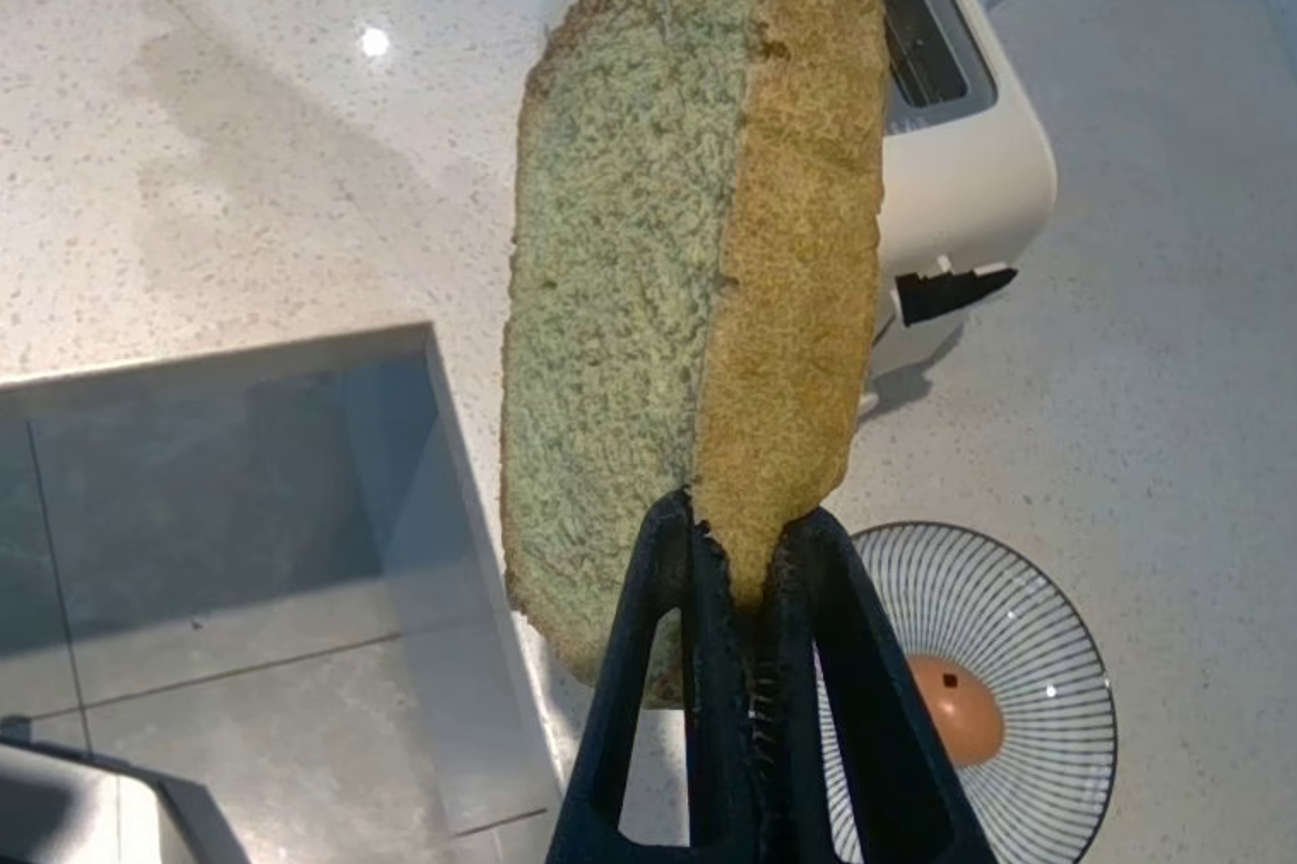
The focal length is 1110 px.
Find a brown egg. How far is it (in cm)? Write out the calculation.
Pixel: (964, 707)
Opposite edges: (940, 658), (985, 759)
Size in pixels = sqrt((985 - 940)^2 + (759 - 658)^2) = 111 px
True size ≈ 4.9 cm
Distance from the camera = focal length * true size / size in pixels = 1110 * 4.9 / 111 = 49.0 cm
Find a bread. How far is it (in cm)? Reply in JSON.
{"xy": [698, 194], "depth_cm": 12.7}
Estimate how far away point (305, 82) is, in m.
0.532
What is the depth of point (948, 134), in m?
0.407
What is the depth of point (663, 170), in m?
0.136
